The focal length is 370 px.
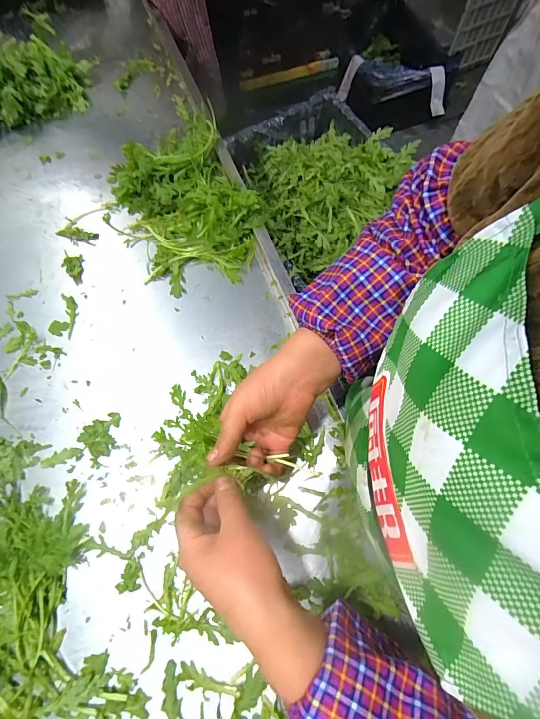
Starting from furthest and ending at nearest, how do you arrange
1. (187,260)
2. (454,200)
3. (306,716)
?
(187,260) → (454,200) → (306,716)

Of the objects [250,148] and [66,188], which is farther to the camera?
[250,148]

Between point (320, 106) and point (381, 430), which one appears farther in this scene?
point (320, 106)

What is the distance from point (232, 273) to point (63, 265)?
262 millimetres

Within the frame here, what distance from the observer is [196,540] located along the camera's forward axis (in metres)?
0.287

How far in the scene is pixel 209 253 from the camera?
553 millimetres

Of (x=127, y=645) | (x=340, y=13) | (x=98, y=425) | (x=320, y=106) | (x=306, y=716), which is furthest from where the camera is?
(x=340, y=13)

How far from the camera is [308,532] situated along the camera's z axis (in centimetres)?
41.6

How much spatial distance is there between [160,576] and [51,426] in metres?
0.233

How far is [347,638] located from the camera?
251 mm

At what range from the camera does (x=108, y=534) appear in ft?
1.398

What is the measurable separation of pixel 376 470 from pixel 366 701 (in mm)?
137

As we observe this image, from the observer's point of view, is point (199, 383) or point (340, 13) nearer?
point (199, 383)

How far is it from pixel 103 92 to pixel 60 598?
2.798ft

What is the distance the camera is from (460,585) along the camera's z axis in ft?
0.589

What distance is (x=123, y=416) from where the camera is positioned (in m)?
0.479

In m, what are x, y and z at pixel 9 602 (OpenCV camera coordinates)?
(-0.279, 0.260, 0.395)

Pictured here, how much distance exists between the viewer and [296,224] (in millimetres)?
766

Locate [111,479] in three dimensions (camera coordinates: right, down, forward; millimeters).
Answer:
(-193, 146, 450)

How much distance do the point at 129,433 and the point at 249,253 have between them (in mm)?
307

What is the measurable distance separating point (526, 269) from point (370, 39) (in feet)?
8.476

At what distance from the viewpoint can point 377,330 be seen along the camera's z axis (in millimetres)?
329

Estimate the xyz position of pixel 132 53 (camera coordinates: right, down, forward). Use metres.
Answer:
(-0.286, -0.639, 0.771)
